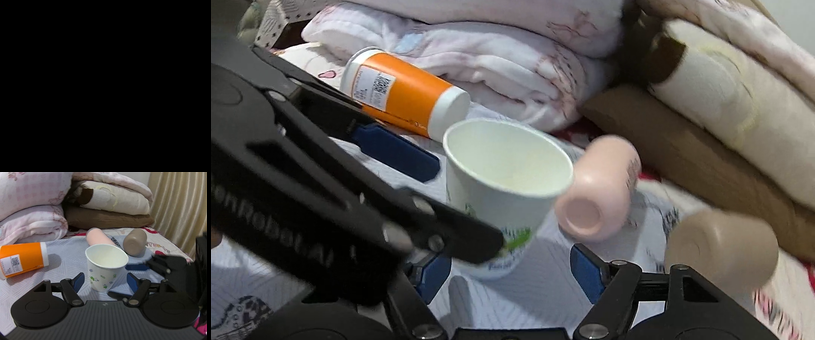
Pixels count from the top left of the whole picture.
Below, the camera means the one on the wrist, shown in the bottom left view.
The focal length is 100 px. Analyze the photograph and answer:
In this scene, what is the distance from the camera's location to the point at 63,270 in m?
0.216

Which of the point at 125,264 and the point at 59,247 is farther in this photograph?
the point at 59,247

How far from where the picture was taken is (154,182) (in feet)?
2.825

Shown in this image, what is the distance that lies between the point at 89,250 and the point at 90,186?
0.347 metres

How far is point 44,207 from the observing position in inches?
10.18

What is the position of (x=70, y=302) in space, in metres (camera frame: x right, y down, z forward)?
(-0.025, 0.037, 0.060)

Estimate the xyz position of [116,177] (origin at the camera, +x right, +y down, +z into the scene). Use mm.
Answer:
(65, -405, 402)

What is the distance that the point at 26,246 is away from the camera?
159mm

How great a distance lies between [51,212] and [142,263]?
0.308 metres

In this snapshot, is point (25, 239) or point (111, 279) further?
point (25, 239)

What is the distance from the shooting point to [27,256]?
0.503 feet

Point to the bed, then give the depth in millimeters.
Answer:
[67,252], 275 millimeters

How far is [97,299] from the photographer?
174mm

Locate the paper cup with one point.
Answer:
[104, 267]

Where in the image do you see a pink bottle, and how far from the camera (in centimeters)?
[99,236], 27.2 centimeters

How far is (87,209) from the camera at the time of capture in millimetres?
433

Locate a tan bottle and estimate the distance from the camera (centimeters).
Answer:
(134, 242), 29.1 centimeters

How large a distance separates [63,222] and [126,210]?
0.376 metres

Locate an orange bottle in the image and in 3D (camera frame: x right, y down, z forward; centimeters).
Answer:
(21, 258), at (-16.9, 1.3, 14.3)

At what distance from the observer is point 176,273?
121 millimetres

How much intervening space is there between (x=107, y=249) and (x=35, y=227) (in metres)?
0.232

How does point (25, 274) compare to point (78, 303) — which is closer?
point (78, 303)
